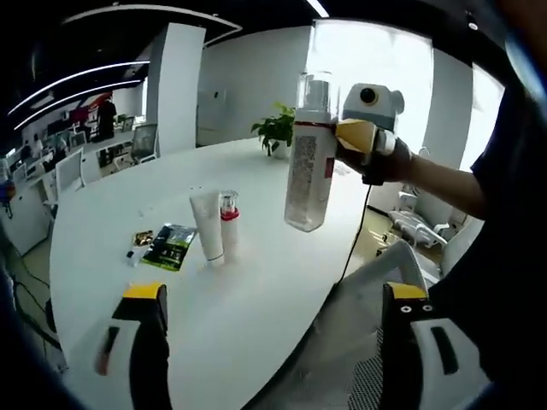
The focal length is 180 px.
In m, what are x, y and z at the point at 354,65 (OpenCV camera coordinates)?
(1.030, -1.863, 1.698)

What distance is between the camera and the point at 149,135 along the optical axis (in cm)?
162.2

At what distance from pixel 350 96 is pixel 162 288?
0.284 metres

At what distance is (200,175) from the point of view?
78.9cm

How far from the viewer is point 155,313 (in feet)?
0.203

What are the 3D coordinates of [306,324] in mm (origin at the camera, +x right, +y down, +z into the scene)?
(56, 227, 286)

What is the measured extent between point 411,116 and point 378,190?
113.3 cm

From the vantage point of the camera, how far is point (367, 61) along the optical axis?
157.8 centimetres

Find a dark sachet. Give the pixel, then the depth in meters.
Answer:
(169, 246), 0.398 meters

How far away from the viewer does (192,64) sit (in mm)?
2006

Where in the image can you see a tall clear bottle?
(308, 153)

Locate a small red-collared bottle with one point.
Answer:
(228, 224)

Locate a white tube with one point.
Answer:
(207,225)

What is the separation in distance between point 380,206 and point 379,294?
2.392 meters

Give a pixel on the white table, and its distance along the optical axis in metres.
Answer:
(256, 317), 0.291 metres

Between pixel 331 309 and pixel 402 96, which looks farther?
pixel 331 309

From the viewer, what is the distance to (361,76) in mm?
1729

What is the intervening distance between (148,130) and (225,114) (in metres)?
1.680

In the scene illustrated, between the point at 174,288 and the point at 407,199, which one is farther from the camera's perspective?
the point at 407,199

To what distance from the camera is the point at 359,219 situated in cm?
63.4

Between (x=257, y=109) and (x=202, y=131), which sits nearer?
(x=257, y=109)

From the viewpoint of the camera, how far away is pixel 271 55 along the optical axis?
2.132m
